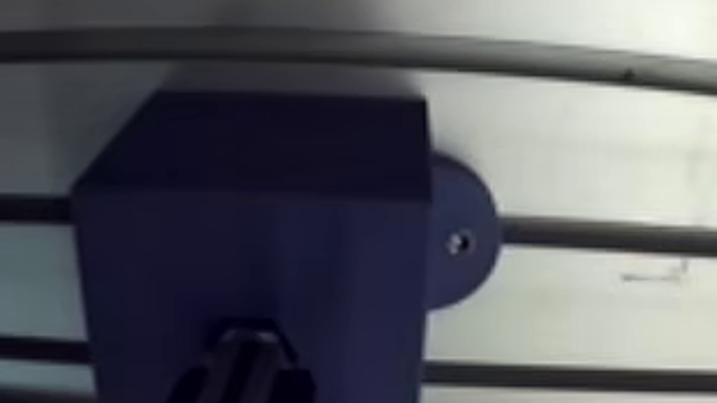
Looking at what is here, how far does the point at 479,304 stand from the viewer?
0.852 feet

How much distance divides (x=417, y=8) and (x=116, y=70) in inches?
3.26

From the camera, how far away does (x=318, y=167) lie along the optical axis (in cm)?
18.8

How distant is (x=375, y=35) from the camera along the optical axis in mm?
234

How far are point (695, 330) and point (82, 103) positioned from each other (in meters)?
0.195

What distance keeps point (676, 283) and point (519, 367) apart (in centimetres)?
5.7

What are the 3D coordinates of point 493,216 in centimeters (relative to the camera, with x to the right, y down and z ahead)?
(3.6, 0.4, 23.7)

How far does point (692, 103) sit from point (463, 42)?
2.57 inches

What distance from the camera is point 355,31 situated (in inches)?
9.02

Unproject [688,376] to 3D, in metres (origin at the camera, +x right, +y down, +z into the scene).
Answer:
(0.108, 0.056, 0.272)

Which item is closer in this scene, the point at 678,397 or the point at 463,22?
the point at 463,22

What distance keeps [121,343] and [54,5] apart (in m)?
0.100

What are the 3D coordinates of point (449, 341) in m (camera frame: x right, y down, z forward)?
(0.027, 0.042, 0.264)

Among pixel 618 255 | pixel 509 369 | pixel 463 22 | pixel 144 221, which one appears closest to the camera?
pixel 144 221

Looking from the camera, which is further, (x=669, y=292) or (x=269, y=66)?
(x=669, y=292)

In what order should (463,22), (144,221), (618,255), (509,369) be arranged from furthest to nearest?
(509,369) → (618,255) → (463,22) → (144,221)

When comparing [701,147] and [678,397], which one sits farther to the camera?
[678,397]

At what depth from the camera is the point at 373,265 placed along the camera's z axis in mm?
178

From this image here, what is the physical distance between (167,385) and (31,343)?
0.111 metres

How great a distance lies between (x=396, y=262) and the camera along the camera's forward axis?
6.99 inches

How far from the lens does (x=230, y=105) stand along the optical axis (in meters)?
0.227

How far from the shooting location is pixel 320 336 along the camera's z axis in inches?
7.26

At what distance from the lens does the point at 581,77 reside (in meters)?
0.234
